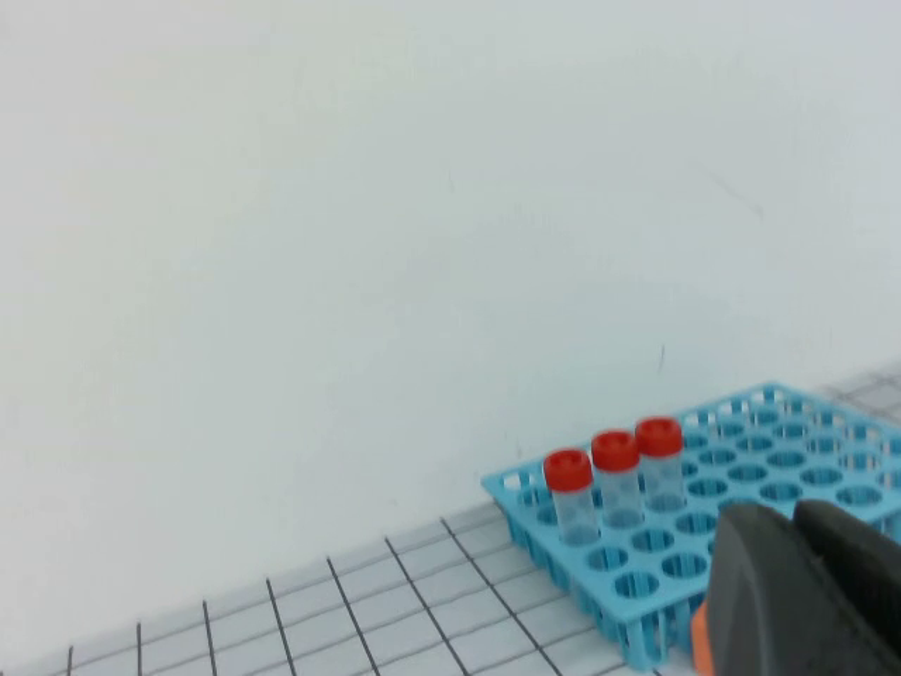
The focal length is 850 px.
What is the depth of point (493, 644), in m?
0.517
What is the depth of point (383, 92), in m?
0.573
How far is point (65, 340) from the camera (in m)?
0.542
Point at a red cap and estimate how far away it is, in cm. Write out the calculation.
Pixel: (568, 468)
Edges: (544, 469), (590, 469)
Apparent size = 590 − 544 = 46 px
Real size ≈ 2.7 cm
Depth = focal length × real size ÷ apparent size = 850 × 2.7 ÷ 46 = 49.9 cm
